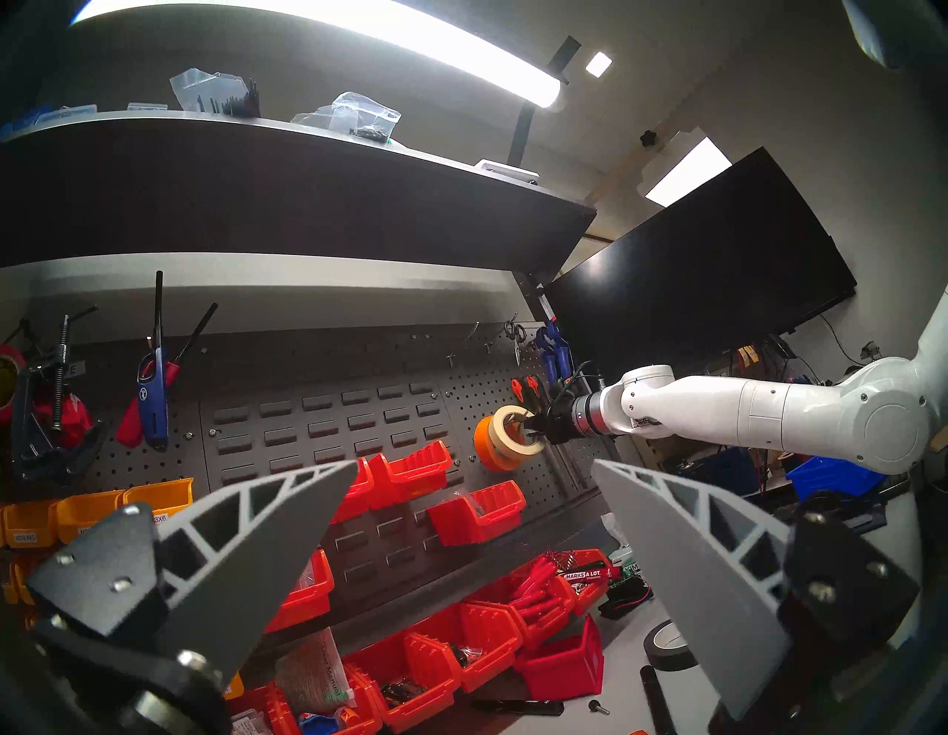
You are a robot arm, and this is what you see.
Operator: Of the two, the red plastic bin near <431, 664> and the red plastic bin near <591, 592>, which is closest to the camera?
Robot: red plastic bin near <431, 664>
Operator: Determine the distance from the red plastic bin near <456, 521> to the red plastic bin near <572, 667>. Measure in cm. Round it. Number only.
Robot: 27
